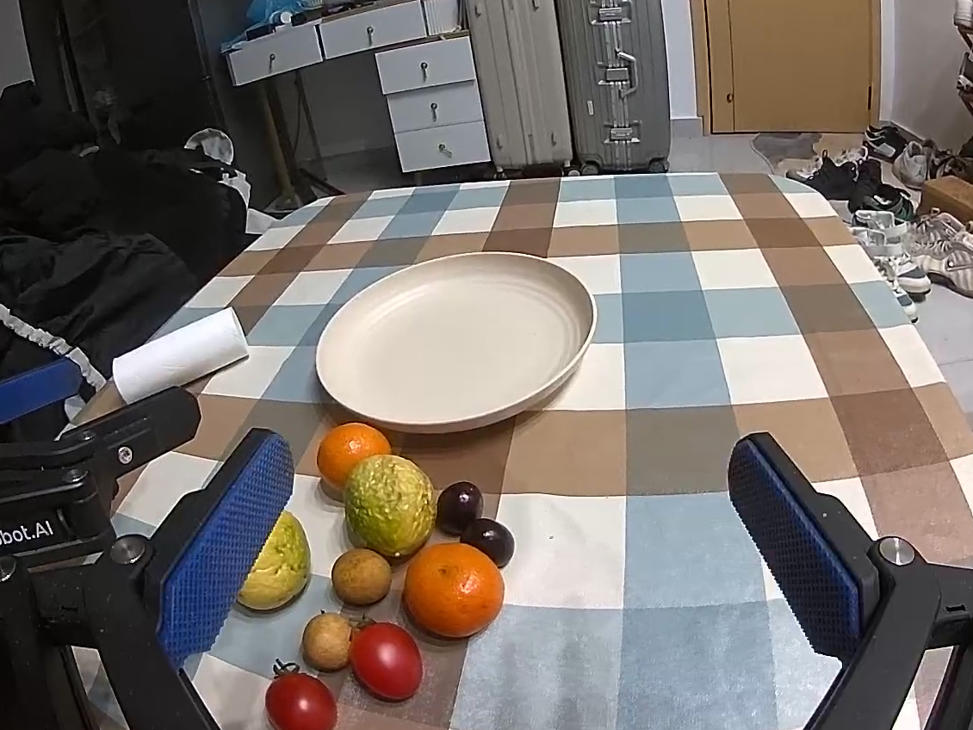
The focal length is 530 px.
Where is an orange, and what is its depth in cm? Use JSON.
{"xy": [454, 588], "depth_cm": 18.7}
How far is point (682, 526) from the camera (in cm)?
23.1
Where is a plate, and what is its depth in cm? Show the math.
Pixel: (454, 343)
Edge pixels: (319, 379), (594, 306)
Size in pixels = √((594 − 319)² + (379 − 306)²) = 285 px
Physical size ≈ 19.5 cm
Distance from the camera = focal length × physical size ÷ size in pixels = 530 × 19.5 ÷ 285 = 36.3 cm
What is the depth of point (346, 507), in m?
0.227
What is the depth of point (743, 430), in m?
0.274
